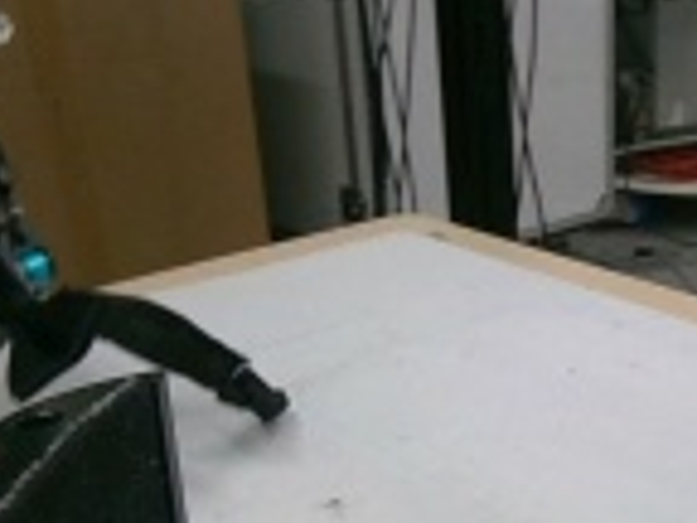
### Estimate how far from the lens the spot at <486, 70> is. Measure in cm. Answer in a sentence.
The spot at <486, 70> sits about 152 cm away.

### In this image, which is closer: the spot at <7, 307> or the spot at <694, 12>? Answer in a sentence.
That's the spot at <7, 307>.

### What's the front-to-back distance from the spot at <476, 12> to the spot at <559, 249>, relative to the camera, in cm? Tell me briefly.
About 132 cm.

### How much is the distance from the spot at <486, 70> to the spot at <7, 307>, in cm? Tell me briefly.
Looks like 115 cm.

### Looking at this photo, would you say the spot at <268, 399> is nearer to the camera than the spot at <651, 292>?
Yes.

